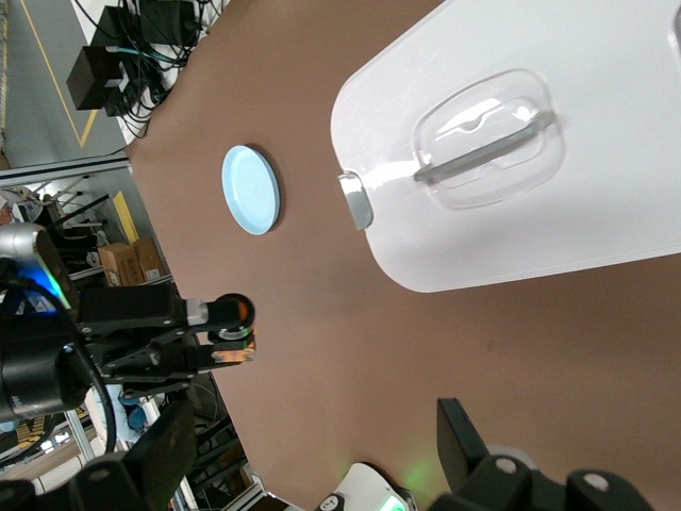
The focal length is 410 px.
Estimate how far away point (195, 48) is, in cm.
84.7
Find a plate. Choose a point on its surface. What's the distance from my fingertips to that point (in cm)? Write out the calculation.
Where the fingertips would meet: at (315, 407), depth ≈ 16.4 cm
Plate: at (249, 180), depth ≈ 84.0 cm
Ahead = object depth − fingertip depth = 84.0 − 16.4 = 67.6 cm
Right of the fingertips ≈ -18.0 cm
Down from the fingertips ≈ -21.6 cm
Total distance = √(ahead² + right² + down²) = √(67.6² + (-18.0)² + (-21.6)²) = 73.2 cm
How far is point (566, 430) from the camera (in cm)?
53.3
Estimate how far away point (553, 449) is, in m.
0.554
